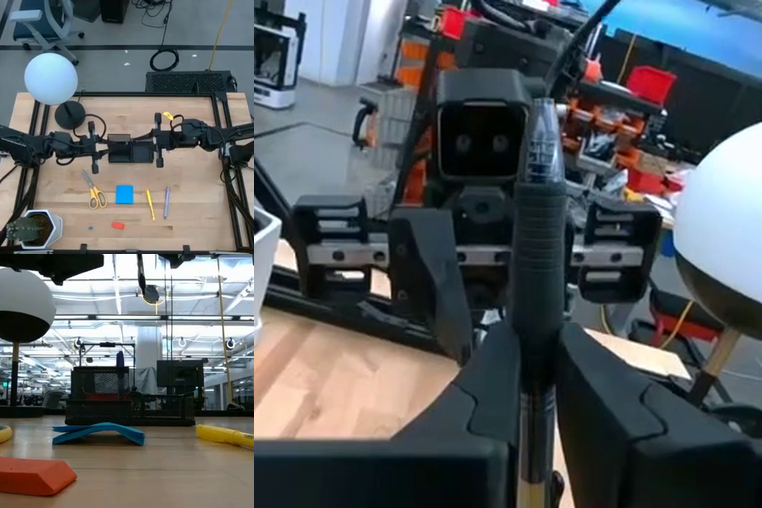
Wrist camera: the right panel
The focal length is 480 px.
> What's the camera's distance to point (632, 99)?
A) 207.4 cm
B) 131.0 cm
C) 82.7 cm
A
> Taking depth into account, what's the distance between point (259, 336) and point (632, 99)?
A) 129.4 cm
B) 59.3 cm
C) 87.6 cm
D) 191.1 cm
D
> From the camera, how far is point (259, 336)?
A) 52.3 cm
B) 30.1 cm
A
